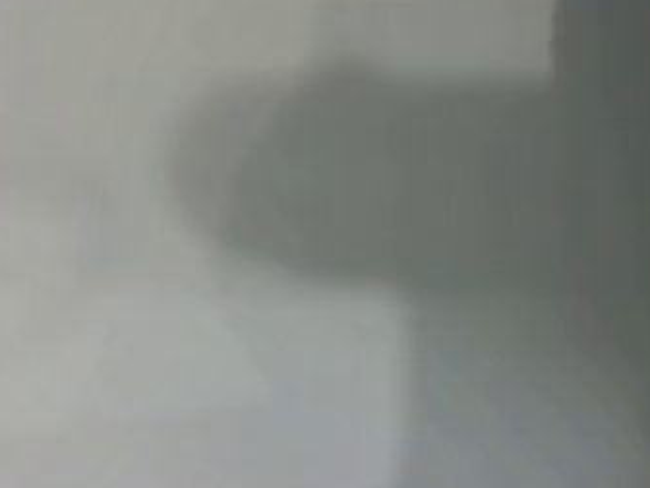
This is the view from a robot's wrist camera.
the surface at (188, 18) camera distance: 19.0 cm
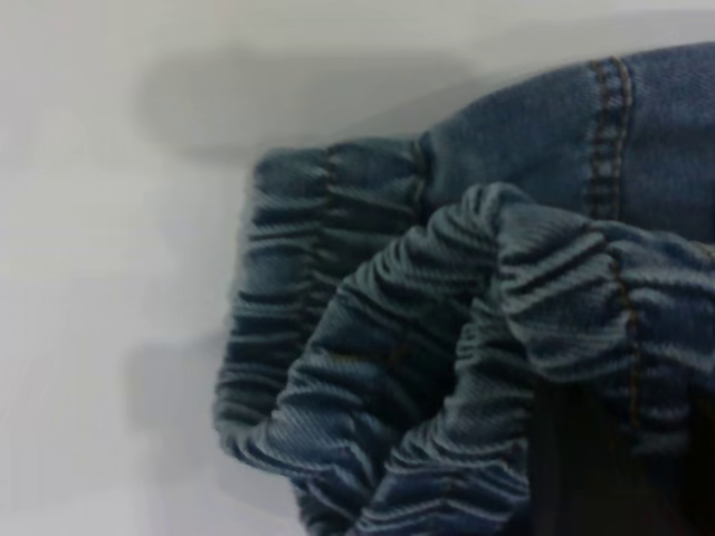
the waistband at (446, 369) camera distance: 16.4 cm
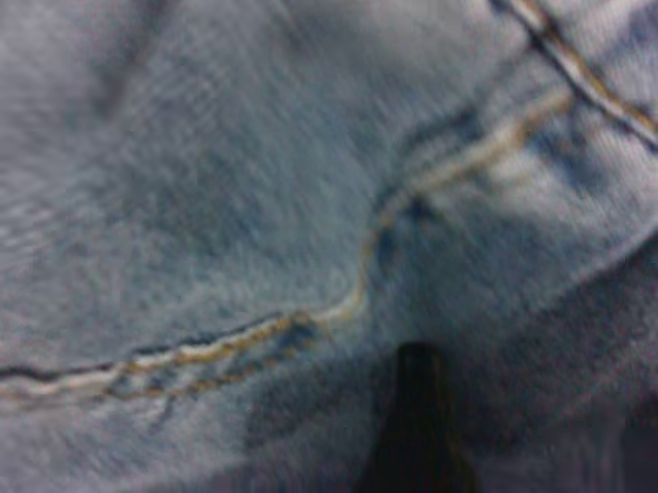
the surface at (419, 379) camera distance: 11.0 cm
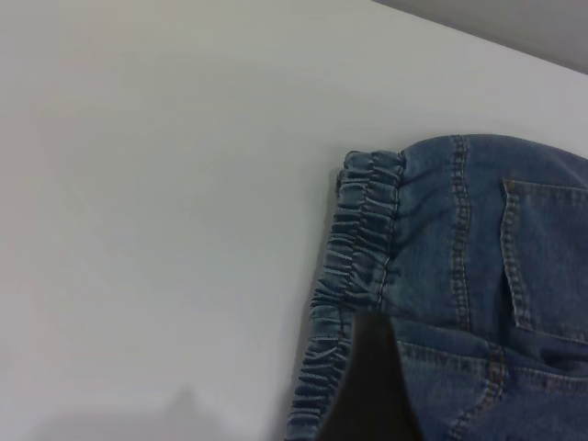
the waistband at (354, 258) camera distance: 36.4 cm
